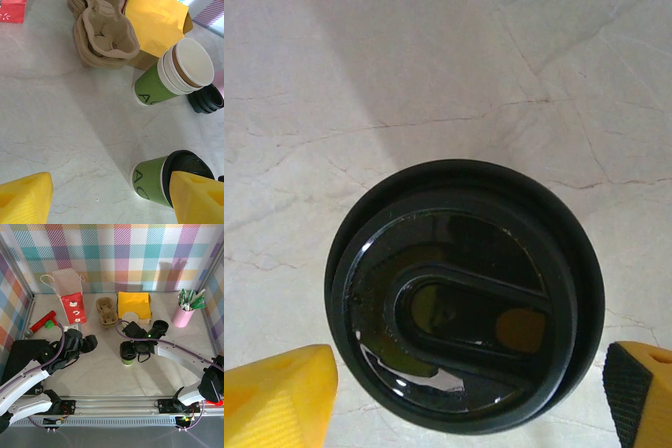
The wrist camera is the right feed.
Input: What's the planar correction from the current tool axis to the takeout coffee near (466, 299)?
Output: Approximately 0.001m left and 0.009m up.
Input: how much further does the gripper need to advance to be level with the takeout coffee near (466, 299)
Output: 0.015m.
